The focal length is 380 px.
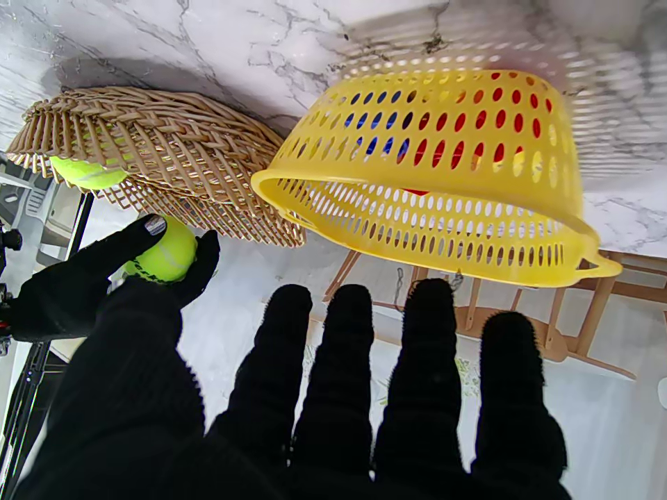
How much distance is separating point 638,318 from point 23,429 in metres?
1.594

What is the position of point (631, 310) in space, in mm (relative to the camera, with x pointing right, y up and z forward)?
(452, -92, 585)

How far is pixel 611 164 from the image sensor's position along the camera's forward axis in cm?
21.9

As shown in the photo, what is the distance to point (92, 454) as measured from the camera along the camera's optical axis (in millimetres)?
56

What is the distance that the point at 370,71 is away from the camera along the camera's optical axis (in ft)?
0.643

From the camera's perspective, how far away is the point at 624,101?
0.552 feet

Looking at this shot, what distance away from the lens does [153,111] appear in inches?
9.85

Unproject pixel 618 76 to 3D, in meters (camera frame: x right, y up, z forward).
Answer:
(0.113, 0.069, 0.156)

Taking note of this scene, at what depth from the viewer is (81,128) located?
265mm

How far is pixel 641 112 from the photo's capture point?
17.3 centimetres

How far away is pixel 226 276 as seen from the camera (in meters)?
0.879

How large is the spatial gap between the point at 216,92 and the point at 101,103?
82 millimetres

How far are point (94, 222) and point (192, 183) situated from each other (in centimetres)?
115.9

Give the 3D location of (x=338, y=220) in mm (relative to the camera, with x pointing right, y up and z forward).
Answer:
(3, 21, 283)

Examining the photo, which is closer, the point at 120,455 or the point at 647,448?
the point at 120,455

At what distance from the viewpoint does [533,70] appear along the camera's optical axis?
0.166 meters

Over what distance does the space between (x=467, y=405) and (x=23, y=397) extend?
51.61 inches

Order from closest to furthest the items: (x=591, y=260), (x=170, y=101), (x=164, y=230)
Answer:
(x=591, y=260) < (x=170, y=101) < (x=164, y=230)

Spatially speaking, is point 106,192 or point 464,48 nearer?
point 464,48

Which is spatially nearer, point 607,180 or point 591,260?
point 591,260

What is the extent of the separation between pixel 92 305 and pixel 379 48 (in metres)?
0.259

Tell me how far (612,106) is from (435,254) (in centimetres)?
13.8

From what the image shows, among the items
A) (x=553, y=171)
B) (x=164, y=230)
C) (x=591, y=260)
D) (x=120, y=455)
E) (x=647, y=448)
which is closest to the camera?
(x=120, y=455)
